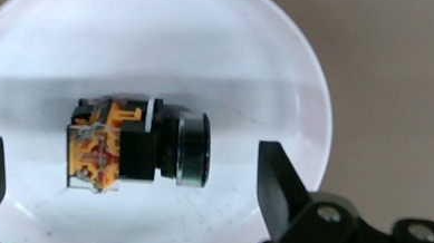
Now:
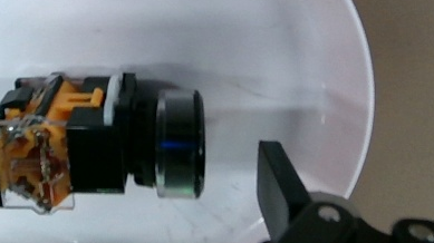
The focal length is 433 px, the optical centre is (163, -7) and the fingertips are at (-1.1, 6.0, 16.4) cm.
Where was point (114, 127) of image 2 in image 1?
[151, 134]
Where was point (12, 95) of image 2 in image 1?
[79, 110]
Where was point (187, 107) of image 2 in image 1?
[199, 124]
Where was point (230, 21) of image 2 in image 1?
[232, 66]
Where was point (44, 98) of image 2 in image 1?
[101, 113]
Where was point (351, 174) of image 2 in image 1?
[317, 177]
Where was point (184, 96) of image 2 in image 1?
[197, 117]
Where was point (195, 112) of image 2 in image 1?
[204, 128]
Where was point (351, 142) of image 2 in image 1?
[317, 154]
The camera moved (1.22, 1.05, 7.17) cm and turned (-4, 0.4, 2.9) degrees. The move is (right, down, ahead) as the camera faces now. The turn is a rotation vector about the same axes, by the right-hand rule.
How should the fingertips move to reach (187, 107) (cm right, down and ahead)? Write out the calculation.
Same point in image 1: (199, 124)
Lens distortion: small
With the camera's turn undone = (199, 124) rotated by (4, -0.4, -2.9) degrees = (201, 90)
Parallax in y = 90 - 107 = -17 px
Pixels from centre = 90 - (-7) = 97 px
Depth = (focal length · move down - pixels from centre · move ahead) / parallax = (433 · 1.05 - 97 · 7.17) / (-17) = (454.65 - 695.49) / (-17) = -240.84 / (-17) = 14.2 cm
Right of the camera = (x - centre x) · depth / focal length = (187 - 163) · 14.2 / 433 = 0.8 cm
Down from the camera = (y - centre y) · depth / focal length = (107 - (-7)) · 14.2 / 433 = 3.7 cm
From the fingertips = (right, down, depth) - fingertips = (0.8, 3.7, 14.2) - (-1.1, 6.0, 16.4) = (1.9, -2.3, -2.2) cm
Between the fingers? no
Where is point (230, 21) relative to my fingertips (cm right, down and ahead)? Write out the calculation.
Same point in image 1: (232, 66)
Lens distortion: small
With the camera's turn undone = (232, 66) rotated by (4, -0.4, -2.9) degrees = (231, 32)
Parallax in y = 32 - 21 = 11 px
Pixels from centre = 32 - (-7) = 39 px
Depth = (focal length · move down - pixels from centre · move ahead) / parallax = (433 · 1.05 - 39 · 7.17) / 11 = (454.65 - 279.63) / 11 = 175.02 / 11 = 15.9 cm
Right of the camera = (x - centre x) · depth / focal length = (230 - 163) · 15.9 / 433 = 2.5 cm
Down from the camera = (y - centre y) · depth / focal length = (21 - (-7)) · 15.9 / 433 = 1.0 cm
From the fingertips = (right, down, depth) - fingertips = (2.5, 1.0, 15.9) - (-1.1, 6.0, 16.4) = (3.6, -5.0, -0.5) cm
Between the fingers? no
